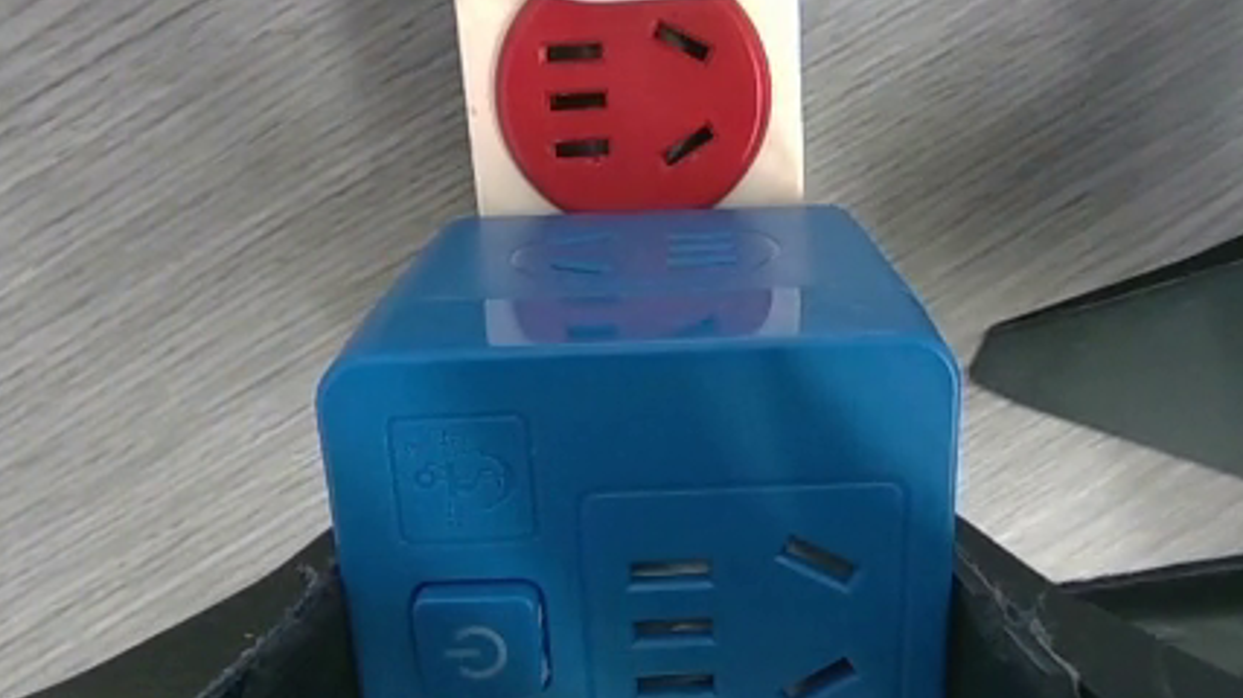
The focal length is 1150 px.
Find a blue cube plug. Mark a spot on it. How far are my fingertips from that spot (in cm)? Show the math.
Where the fingertips would meet: at (667, 513), depth ~ 14.9 cm
Blue cube plug: at (641, 452), depth ~ 10.4 cm
Ahead = object depth - fingertip depth = 10.4 - 14.9 = -4.5 cm
Right of the fingertips ~ -0.1 cm
Down from the fingertips ~ -1.1 cm
Straight-line distance = sqrt(ahead**2 + right**2 + down**2) = sqrt((-4.5)**2 + (-0.1)**2 + (-1.1)**2) = 4.6 cm
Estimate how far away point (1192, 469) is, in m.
0.279
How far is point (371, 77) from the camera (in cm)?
18.7
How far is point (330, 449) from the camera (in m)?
0.103
